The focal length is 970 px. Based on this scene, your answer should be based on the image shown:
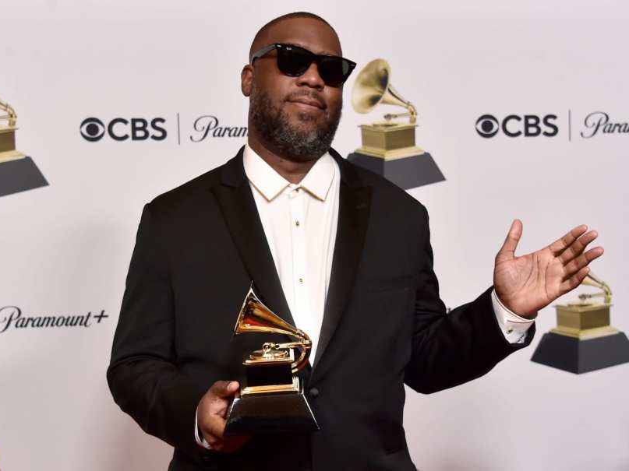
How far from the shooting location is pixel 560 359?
11.6 ft

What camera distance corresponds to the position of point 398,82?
3.40m

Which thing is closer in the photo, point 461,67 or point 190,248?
point 190,248

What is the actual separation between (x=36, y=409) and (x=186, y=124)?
1.07 metres

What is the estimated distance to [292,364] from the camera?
184 cm

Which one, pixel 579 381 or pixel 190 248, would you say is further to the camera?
pixel 579 381

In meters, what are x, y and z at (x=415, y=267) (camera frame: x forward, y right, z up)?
(2.21, 0.23, -0.07)

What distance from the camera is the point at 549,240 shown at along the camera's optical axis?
3474 millimetres

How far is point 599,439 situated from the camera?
3531 millimetres

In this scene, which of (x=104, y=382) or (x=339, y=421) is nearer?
(x=339, y=421)

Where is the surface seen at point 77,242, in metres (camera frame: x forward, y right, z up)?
(3.18, -0.78, -0.02)

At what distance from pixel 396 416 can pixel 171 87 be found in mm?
1572

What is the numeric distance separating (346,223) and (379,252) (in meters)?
0.10

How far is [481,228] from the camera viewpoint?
343 centimetres

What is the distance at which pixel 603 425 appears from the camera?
11.6 ft

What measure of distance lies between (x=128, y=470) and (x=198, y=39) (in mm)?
1476

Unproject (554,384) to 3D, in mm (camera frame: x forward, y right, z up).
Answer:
(3510, 862, -538)

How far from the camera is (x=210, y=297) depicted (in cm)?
207

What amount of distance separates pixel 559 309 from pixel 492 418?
1.52 feet

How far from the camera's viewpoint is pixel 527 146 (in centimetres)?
348

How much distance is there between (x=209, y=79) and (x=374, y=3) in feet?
2.09
